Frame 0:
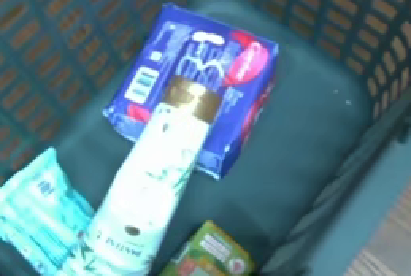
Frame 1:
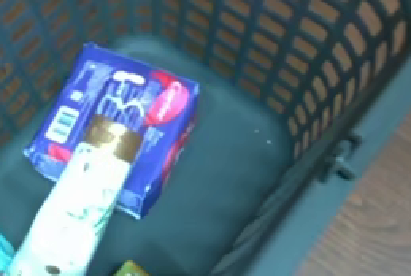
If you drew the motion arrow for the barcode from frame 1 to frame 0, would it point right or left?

right

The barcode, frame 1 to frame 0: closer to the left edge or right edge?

right edge

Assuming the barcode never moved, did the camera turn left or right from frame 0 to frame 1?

right

